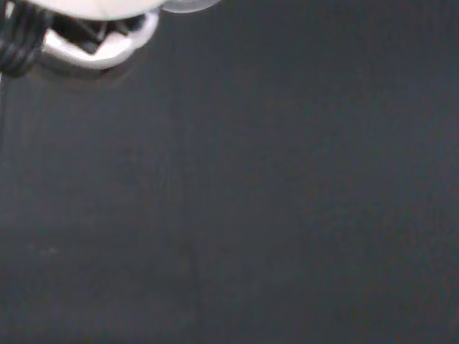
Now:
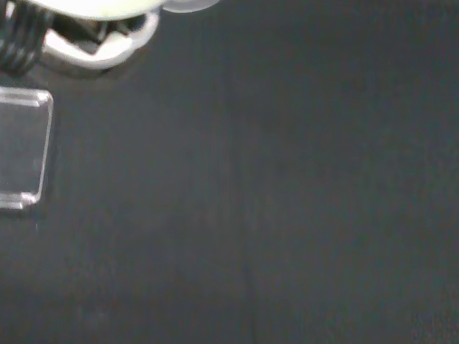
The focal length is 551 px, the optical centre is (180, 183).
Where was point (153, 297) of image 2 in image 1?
[100, 233]
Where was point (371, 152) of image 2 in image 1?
[300, 111]
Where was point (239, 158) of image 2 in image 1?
[180, 115]
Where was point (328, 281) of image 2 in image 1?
[259, 220]
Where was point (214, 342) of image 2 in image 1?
[156, 272]
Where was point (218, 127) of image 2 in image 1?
[161, 87]
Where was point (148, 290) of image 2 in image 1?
[95, 227]
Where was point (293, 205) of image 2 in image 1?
[229, 156]
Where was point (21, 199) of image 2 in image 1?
out of view
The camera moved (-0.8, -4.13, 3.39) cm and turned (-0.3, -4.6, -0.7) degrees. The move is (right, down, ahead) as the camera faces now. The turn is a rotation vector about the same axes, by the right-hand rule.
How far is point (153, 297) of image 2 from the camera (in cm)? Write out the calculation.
Match in image 1: (100, 233)
Lens distortion: small
Without the rotation = (100, 233) rotated by (0.3, 4.6, 0.7) degrees = (144, 229)
Disparity in y = 229 - 297 = -68 px
Pixels from centre = 229 - 183 = 46 px
Depth = (focal length · move down - pixels from centre · move ahead) / disparity = (551 · (-4.13) - 46 · 3.39) / (-68) = (-2275.63 - 155.94) / (-68) = -2431.57 / (-68) = 35.8 cm
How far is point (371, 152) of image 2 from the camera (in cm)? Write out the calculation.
Match in image 1: (300, 111)
Lens distortion: small
Without the rotation = (300, 111) rotated by (0.3, 4.6, 0.7) degrees = (348, 108)
Disparity in y = 108 - 152 = -44 px
Pixels from centre = 108 - 183 = -75 px
Depth = (focal length · move down - pixels from centre · move ahead) / disparity = (551 · (-4.13) - (-75) · 3.39) / (-44) = (-2275.63 - (-254.25)) / (-44) = -2021.38 / (-44) = 45.9 cm
